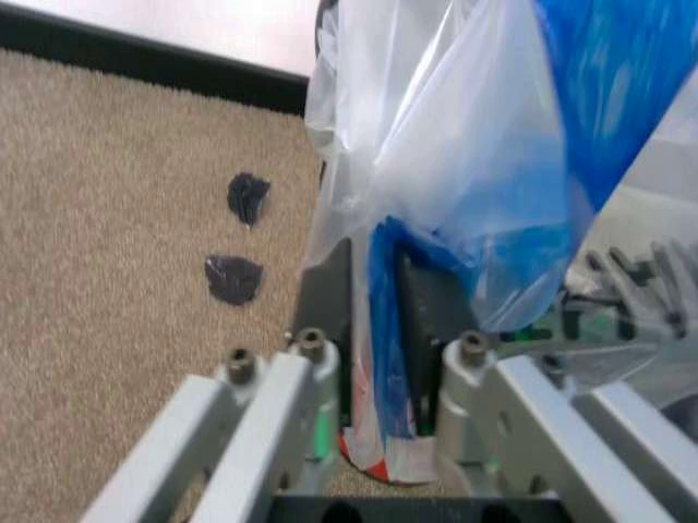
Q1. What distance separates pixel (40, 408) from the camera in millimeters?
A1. 294 mm

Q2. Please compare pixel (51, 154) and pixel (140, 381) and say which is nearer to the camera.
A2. pixel (140, 381)

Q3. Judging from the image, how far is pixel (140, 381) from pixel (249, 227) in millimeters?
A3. 171 mm

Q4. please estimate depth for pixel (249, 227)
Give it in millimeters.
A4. 428 mm

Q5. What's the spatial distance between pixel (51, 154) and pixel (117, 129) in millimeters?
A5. 72 mm

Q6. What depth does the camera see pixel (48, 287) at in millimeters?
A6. 341 mm

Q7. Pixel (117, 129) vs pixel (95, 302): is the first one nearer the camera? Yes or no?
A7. no

